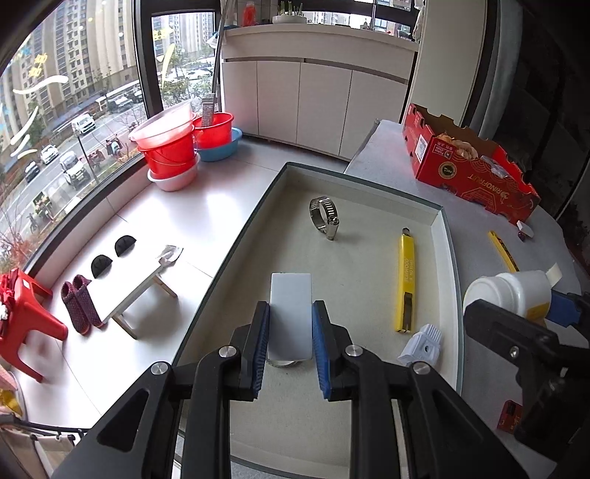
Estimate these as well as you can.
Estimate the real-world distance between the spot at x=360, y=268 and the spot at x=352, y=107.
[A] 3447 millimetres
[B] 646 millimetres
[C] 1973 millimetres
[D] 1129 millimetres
[D] 1129 millimetres
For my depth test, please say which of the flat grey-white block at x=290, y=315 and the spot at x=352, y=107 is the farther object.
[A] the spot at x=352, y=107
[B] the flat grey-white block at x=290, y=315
[A] the spot at x=352, y=107
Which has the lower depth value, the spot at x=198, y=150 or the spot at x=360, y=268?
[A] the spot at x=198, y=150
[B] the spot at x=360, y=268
[B] the spot at x=360, y=268
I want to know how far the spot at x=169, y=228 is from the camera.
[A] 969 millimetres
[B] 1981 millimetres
[A] 969 millimetres
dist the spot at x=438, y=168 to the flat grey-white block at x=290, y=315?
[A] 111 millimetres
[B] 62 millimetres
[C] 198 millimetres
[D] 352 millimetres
[D] 352 millimetres
